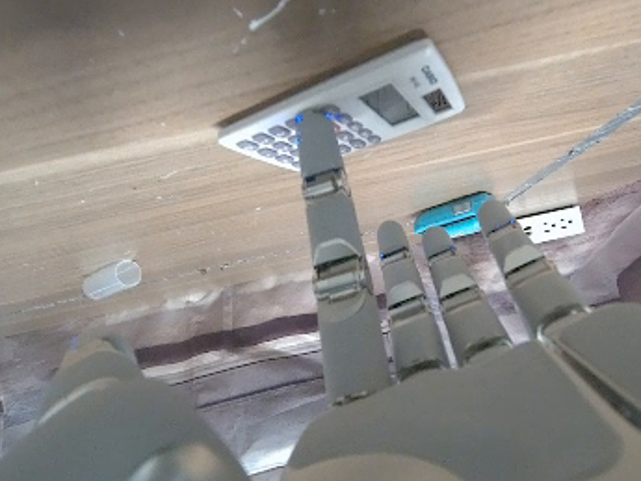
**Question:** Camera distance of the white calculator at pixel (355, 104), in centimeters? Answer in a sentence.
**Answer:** The white calculator at pixel (355, 104) is at a depth of 15.4cm.

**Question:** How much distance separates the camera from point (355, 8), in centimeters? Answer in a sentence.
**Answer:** Point (355, 8) sits 11.5cm from the camera.

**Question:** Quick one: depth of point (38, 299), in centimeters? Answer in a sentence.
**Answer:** The camera is separated from point (38, 299) by 50.8cm.

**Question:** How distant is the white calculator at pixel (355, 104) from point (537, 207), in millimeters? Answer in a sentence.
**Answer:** As the crow flies, point (537, 207) to the white calculator at pixel (355, 104) is 540mm.

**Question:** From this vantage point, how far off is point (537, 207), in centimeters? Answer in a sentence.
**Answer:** The z-distance from the camera to point (537, 207) is 59.2cm.

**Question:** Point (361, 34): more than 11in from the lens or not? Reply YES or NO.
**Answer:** NO.

